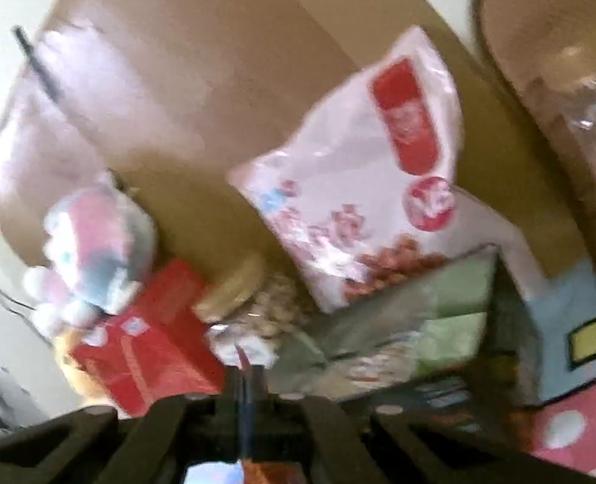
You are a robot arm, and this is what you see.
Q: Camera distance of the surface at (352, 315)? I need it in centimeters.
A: 37.5 centimeters
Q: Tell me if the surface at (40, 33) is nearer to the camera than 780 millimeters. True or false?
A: true
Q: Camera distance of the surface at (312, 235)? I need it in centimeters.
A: 40.0 centimeters
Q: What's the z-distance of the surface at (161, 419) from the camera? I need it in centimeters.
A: 8.3 centimeters
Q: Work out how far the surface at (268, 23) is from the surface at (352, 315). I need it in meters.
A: 0.269 meters
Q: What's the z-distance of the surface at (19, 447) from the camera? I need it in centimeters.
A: 6.3 centimeters
